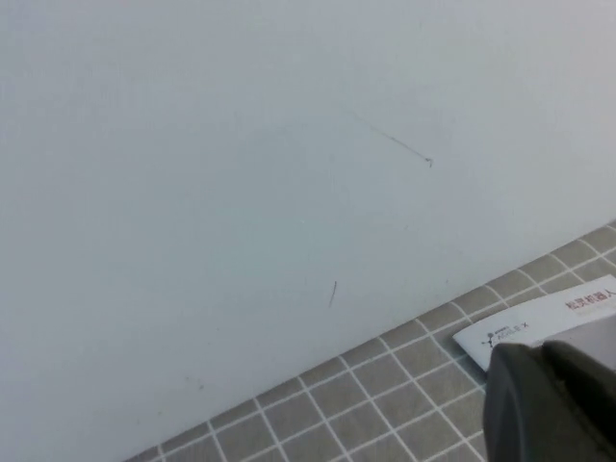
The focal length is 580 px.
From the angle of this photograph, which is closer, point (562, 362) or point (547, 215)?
point (562, 362)

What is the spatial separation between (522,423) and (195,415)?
0.506 metres

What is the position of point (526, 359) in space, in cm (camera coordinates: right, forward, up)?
(3.8, 10.0, -2.1)

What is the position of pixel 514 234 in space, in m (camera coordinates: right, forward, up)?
(0.221, 0.615, 0.005)

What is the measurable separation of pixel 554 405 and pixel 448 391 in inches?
18.91

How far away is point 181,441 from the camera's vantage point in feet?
1.756

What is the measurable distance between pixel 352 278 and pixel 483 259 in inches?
6.45

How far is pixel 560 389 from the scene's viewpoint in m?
0.091

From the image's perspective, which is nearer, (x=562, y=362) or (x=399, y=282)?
(x=562, y=362)

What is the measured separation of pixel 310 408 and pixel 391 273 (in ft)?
0.488

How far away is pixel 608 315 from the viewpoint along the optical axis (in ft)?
1.934

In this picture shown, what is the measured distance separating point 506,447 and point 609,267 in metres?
0.632

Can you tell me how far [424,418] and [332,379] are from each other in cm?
9.6

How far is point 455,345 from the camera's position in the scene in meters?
0.586

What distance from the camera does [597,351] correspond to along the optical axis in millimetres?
551

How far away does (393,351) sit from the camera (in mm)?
589

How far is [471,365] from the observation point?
564 mm

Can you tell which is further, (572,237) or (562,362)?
(572,237)

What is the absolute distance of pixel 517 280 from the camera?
651 mm

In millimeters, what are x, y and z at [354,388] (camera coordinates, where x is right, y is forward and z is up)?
(48, 558, -144)

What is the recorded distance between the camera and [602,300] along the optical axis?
60.8 cm
